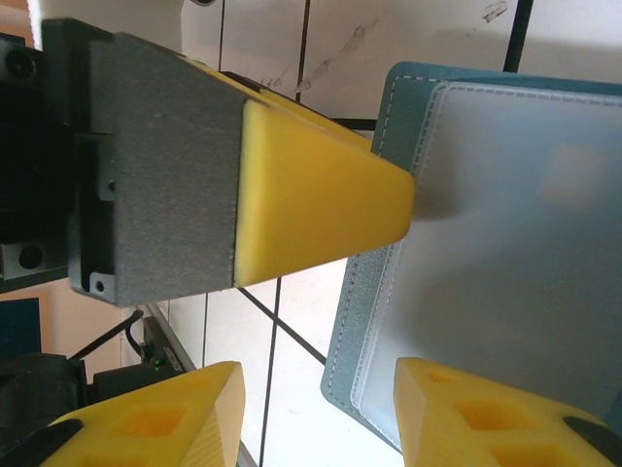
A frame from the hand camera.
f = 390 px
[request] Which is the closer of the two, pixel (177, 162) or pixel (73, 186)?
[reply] Pixel (177, 162)
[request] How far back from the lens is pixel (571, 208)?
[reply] Around 7.5 centimetres
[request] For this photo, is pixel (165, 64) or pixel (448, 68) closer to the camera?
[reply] Pixel (165, 64)
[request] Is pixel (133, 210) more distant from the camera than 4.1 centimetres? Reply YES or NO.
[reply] YES
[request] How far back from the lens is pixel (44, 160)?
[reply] Around 8.8 centimetres
